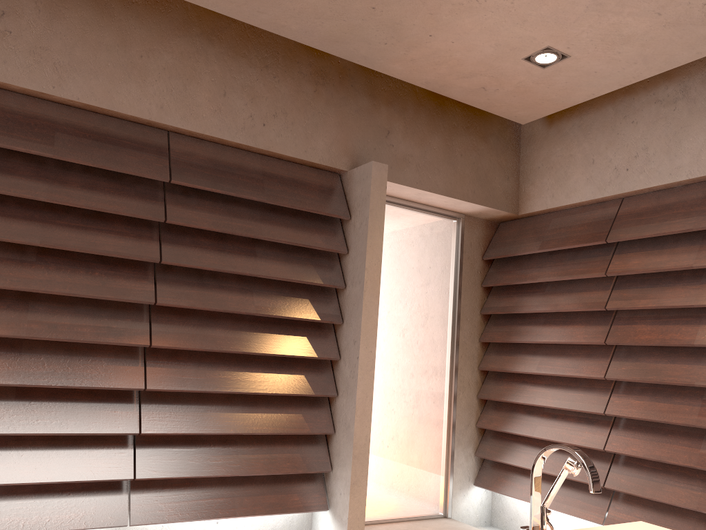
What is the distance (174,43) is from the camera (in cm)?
297

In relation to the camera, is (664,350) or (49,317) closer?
(49,317)

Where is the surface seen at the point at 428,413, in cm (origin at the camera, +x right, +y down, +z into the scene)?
(49, 96, 394)

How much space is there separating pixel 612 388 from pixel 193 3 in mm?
2988

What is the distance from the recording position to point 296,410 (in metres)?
3.11

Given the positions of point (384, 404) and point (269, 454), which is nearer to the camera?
point (269, 454)

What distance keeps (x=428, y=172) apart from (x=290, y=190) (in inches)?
38.4

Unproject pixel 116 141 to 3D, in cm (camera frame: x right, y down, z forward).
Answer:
(-108, -56, 279)

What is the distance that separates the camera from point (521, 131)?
4224mm

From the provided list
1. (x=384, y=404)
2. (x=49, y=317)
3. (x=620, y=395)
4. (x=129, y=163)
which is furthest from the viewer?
(x=384, y=404)

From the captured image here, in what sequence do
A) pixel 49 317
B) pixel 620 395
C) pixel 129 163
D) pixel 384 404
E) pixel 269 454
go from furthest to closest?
pixel 384 404
pixel 620 395
pixel 269 454
pixel 129 163
pixel 49 317

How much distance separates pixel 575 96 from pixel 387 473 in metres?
2.46

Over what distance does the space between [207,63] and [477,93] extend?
1499 millimetres

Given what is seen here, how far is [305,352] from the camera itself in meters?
3.12

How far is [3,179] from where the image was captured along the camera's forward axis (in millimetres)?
2486

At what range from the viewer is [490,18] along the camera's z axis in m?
2.73

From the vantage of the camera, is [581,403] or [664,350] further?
[581,403]

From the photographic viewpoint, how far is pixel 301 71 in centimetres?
334

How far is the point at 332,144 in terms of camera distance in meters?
3.40

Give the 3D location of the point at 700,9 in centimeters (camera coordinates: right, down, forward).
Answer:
(145, -106, 255)

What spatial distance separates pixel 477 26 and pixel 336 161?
104cm

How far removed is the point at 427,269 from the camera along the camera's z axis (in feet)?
13.3

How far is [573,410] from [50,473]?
2.67 m
